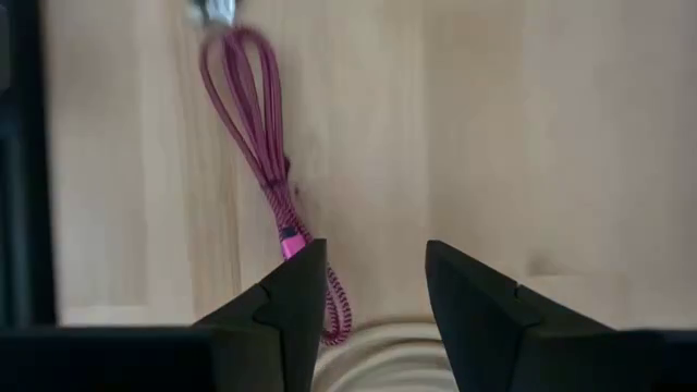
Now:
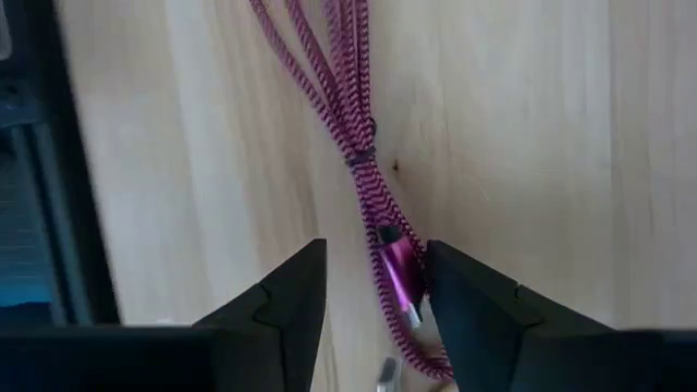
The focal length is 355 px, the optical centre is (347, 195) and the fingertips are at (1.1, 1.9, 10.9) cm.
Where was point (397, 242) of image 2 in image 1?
[292, 238]
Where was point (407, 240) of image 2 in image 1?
[301, 237]
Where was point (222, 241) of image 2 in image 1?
[161, 241]
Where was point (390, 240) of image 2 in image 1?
[288, 237]
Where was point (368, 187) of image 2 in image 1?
[278, 204]
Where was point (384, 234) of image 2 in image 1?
[284, 234]
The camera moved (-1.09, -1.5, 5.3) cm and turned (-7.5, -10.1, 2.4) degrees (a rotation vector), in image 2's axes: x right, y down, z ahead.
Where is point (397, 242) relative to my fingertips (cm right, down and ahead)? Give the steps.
Match in image 1: (292, 238)
Lens distortion: small
With the camera's turn undone = (292, 238) rotated by (7.5, 10.1, -2.4) degrees = (356, 192)
Shift in y = 192 − 242 = -50 px
Pixels from centre = 192 − 195 = -3 px
Depth = (focal length × move down − pixels from centre × move ahead) / shift = (355 × (-1.5) − (-3) × 5.3) / (-50) = (-532.5 − (-15.9)) / (-50) = -516.6 / (-50) = 10.3 cm
Right of the camera = (x − centre x) × depth / focal length = (397 − 347) × 10.3 / 355 = 1.5 cm
Down from the camera = (y − centre y) × depth / focal length = (242 − 195) × 10.3 / 355 = 1.4 cm
From the fingertips = (right, down, depth) − fingertips = (1.5, 1.4, 10.3) − (1.1, 1.9, 10.9) = (0.4, -0.5, -0.6) cm
Would closing now pinch that exact spot? yes
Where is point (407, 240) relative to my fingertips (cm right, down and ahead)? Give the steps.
Match in image 1: (301, 237)
Lens distortion: small
With the camera's turn undone = (301, 237) rotated by (7.5, 10.1, -2.4) degrees = (365, 191)
Shift in y = 191 − 240 = -49 px
Pixels from centre = 191 − 195 = -4 px
Depth = (focal length × move down − pixels from centre × move ahead) / shift = (355 × (-1.5) − (-4) × 5.3) / (-49) = (-532.5 − (-21.2)) / (-49) = -511.3 / (-49) = 10.4 cm
Right of the camera = (x − centre x) × depth / focal length = (407 − 347) × 10.4 / 355 = 1.8 cm
Down from the camera = (y − centre y) × depth / focal length = (240 − 195) × 10.4 / 355 = 1.3 cm
From the fingertips = (right, down, depth) − fingertips = (1.8, 1.3, 10.4) − (1.1, 1.9, 10.9) = (0.7, -0.6, -0.5) cm
Would closing now pinch that exact spot? yes
